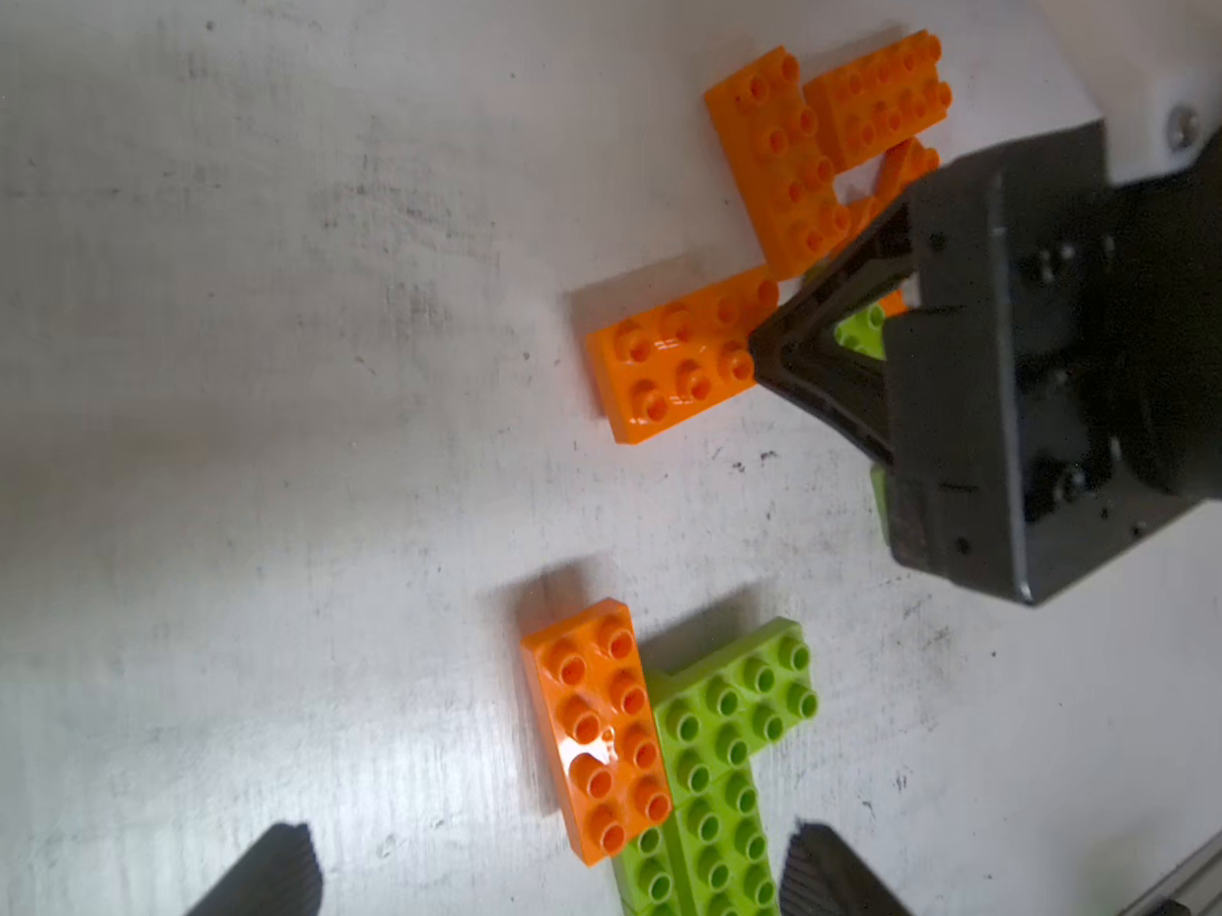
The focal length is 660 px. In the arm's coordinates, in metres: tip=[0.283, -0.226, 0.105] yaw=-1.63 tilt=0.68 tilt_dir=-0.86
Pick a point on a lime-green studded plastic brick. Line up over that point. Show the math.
Lime-green studded plastic brick: pixel (729, 705)
Going straight down, the gripper lands at: (376, 684)
Offset right in the picture ≈ 0.101 m
Offset up in the picture ≈ -0.015 m
Picture right, in the arm's axes = (cos(yaw), sin(yaw)) = (cos(-1.63), sin(-1.63)) = (-0.059, -0.998)
Picture up, in the arm's axes = (-sin(yaw), cos(yaw)) = (0.998, -0.059)
Move = offset right × picture right + offset up × picture up = 0.101 × (-0.059, -0.998) + (-0.015) × (0.998, -0.059) = (-0.021, -0.100) m
New position = tip + move = (0.283, -0.226) + (-0.021, -0.100) = (0.262, -0.326) m
Length of the move = √((-0.021)² + (-0.100)²) = 0.102 m
Lined up before moving (within 0.02 m)? 0.102 ≥ 0.02, so no
